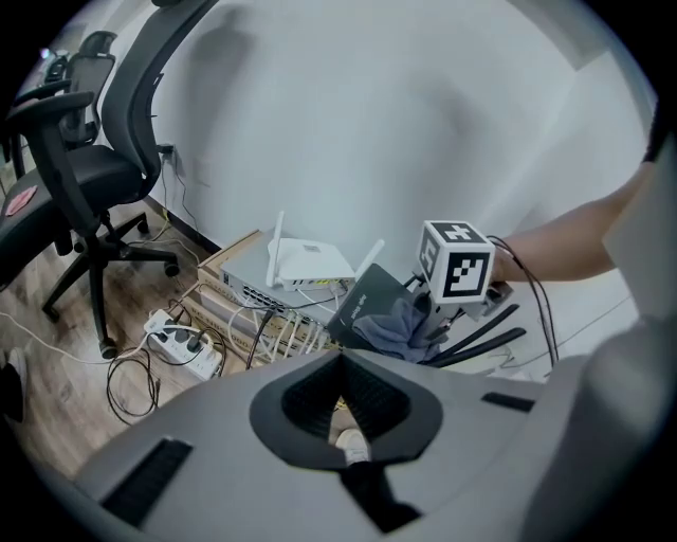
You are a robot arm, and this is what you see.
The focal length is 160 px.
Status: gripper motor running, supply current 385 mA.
Question: How far into the scene is the surface at (442,283), counting from the camera? Tell me briefly.
Answer: It's 0.149 m away.

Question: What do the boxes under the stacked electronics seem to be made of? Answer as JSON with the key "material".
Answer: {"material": "cardboard"}

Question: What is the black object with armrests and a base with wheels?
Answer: It is an office chair.

Question: I'd like the distance from the camera to the router at (368,301). Tell me briefly.
Answer: It's about 0.296 m away.

Question: What's the camera's distance to the grey switch at (244,278)? Tell me briefly.
Answer: About 0.255 m from the camera.

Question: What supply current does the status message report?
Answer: The reported supply current is 385 mA.

Question: Estimate, in the real 3D scene, the distance from the surface at (207,254) to the surface at (296,139). Tell me briefly.
Answer: About 0.647 m.

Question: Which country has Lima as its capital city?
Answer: Lima is the capital of Peru.

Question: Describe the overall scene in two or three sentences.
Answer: This is a wide-angle view of an office corner with networking gear and cables stacked on cardboard boxes by a pale wall. A black office chair stands on the left over a wood-look floor. On the right, an arm reaches in beside a cube covered in black-and-white markers.

